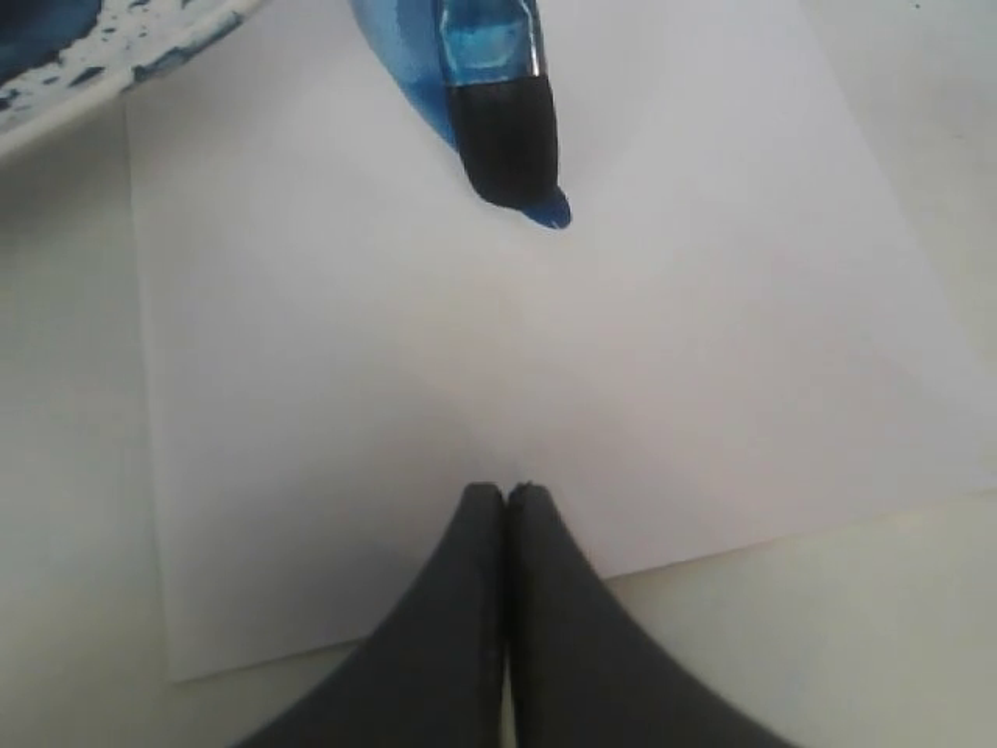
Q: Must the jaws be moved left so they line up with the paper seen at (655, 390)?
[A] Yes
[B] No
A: [B] No
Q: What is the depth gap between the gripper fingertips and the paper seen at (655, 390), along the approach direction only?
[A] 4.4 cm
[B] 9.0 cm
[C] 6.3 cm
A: [A] 4.4 cm
